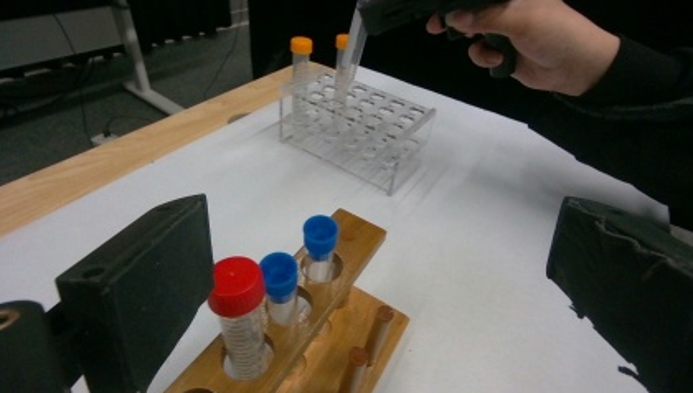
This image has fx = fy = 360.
**Question:** what is distance between the surface at [254, 96] and the surface at [170, 375]
**Answer:** about 43.1 cm

**Question:** Next: the surface at [312, 202] or the surface at [254, 96], which is closer to the camera?
**Answer:** the surface at [312, 202]

**Question:** is the camera less than 20 cm away from the surface at [327, 96]
(yes/no)
**Answer:** no

**Question:** Next, the distance between the surface at [312, 202] and the surface at [327, 96].
**Answer:** about 11.8 cm

**Question:** Please determine whether the surface at [170, 375] is closer to the camera than the surface at [660, 160]. (yes/no)
**Answer:** yes

**Question:** How far away does the surface at [66, 164] sit from the point where this was shot?
**Answer:** about 39.3 cm

**Question:** Let me know the depth of the surface at [319, 298].
**Answer:** about 18.1 cm

